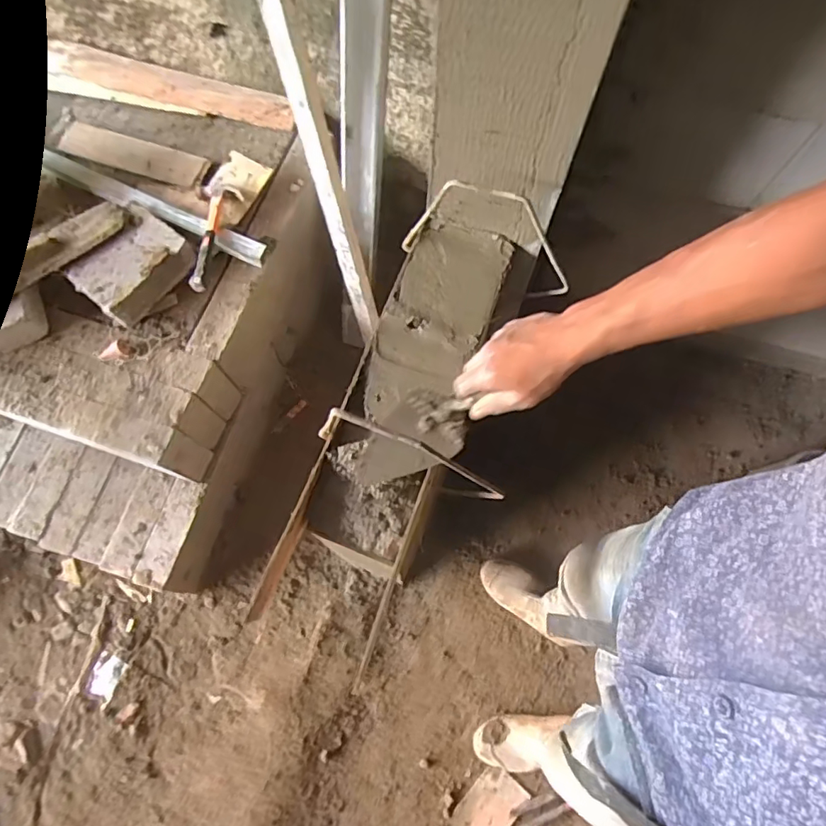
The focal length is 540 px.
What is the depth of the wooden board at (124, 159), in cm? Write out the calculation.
Edge pixels: (62, 134), (204, 176)
Actual size ≈ 32.9 cm
Size in the image = √((204 − 62)² + (176 − 134)²) = 148 px
Distance from the camera = focal length × actual size ÷ size in the image = 540 × 32.9 ÷ 148 = 120.0 cm
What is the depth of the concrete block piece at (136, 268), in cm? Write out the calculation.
Edge pixels: (94, 304), (171, 227)
Actual size ≈ 21.7 cm
Size in the image = √((171 − 94)² + (304 − 227)²) = 109 px
Distance from the camera = focal length × actual size ÷ size in the image = 540 × 21.7 ÷ 109 = 107.5 cm
